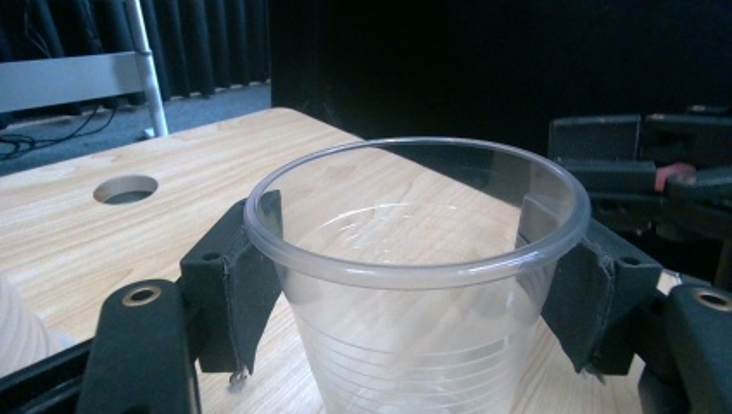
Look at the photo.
Is the spot at (137, 321) in front of the spot at (429, 156), as seen from the camera?
=> yep
Guess how far the spot at (553, 159) is from the lens. Tell me briefly.
=> The distance from the camera to the spot at (553, 159) is 20.4 cm.
what is distance of the spot at (468, 33) to the camera
Tell me briefly.
=> From the lens, the spot at (468, 33) is about 113.4 cm away.
